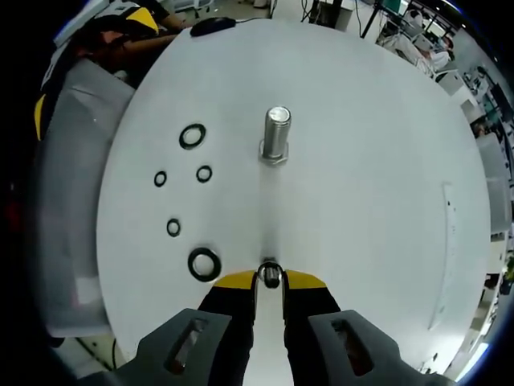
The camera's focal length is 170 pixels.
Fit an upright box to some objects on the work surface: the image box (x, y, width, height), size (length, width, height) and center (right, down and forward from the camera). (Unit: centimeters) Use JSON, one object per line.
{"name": "silver metal bolt", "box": [259, 106, 33, 60], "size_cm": [2.5, 2.4, 6.6], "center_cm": [1.6, -4.3, 14.2]}

